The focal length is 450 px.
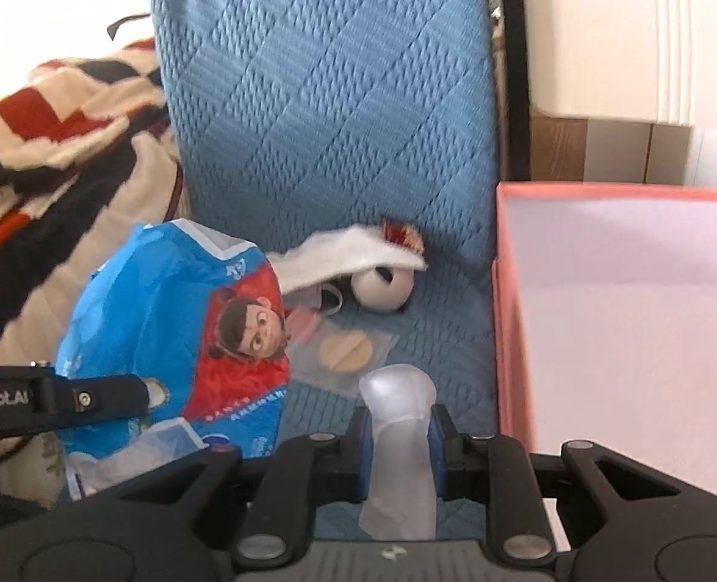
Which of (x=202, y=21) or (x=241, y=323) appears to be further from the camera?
(x=202, y=21)

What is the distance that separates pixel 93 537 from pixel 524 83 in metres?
0.413

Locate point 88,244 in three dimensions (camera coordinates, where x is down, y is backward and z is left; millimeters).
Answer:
(-48, -391, 271)

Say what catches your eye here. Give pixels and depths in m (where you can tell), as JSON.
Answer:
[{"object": "open pink box", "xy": [511, 321]}, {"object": "white cloth", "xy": [345, 257], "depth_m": 0.438}, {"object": "panda plush", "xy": [382, 291], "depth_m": 0.421}]

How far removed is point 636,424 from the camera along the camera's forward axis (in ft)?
0.958

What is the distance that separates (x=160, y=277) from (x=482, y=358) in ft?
0.923

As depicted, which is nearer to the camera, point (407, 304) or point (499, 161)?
point (499, 161)

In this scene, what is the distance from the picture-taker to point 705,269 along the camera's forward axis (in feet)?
1.249

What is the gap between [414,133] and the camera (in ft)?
1.352

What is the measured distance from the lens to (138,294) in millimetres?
181

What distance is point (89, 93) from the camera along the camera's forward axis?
619mm

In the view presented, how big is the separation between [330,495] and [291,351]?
330 mm

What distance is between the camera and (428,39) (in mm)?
354

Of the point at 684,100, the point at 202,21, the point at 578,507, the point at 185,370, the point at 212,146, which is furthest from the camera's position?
the point at 212,146

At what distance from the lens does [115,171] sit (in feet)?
1.514

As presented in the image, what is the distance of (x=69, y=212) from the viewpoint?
15.64 inches

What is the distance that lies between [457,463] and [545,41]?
1.241 feet

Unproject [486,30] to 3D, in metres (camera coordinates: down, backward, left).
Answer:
(-0.227, -0.331, -0.105)
